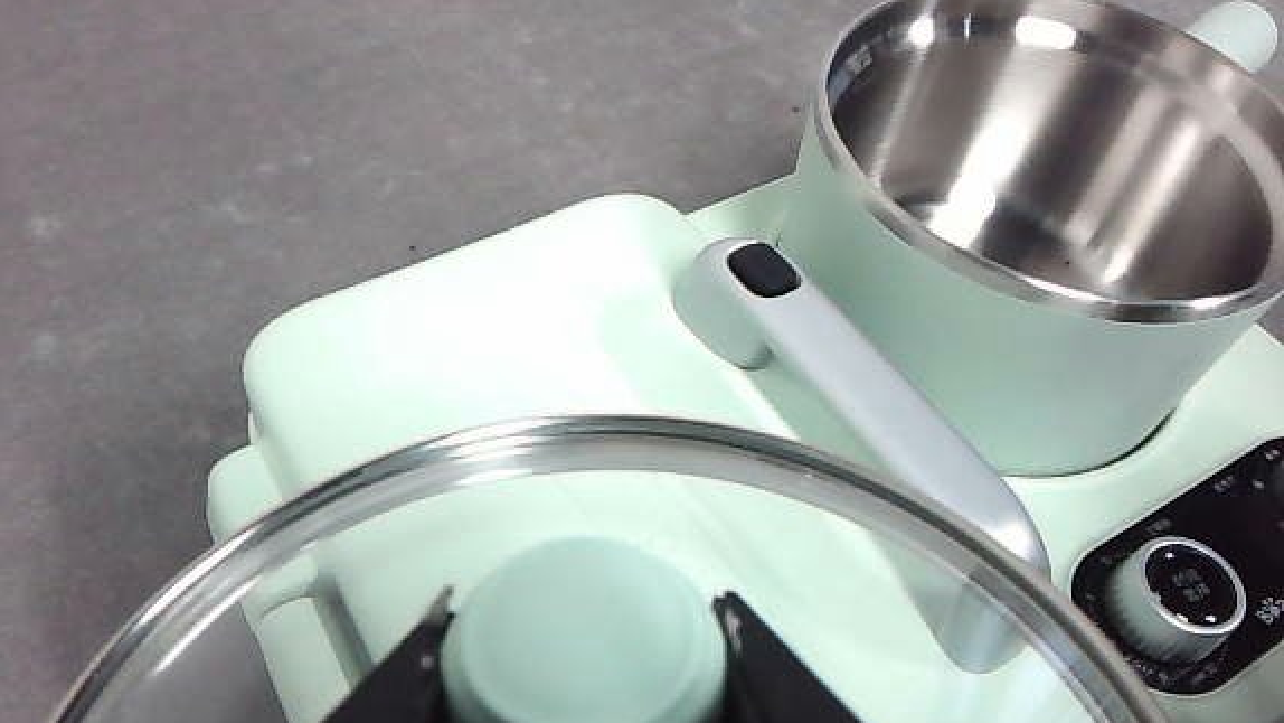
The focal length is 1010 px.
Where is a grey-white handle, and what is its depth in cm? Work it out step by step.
Pixel: (750, 327)
Edge pixels: (695, 262), (1028, 512)
Apparent size = √((1028 − 695)² + (512 − 262)²) = 416 px
Physical size ≈ 11.9 cm
Depth = focal length × physical size ÷ apparent size = 1010 × 11.9 ÷ 416 = 28.9 cm
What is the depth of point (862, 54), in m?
0.354
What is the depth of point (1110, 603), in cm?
30.8
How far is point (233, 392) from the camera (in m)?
0.413
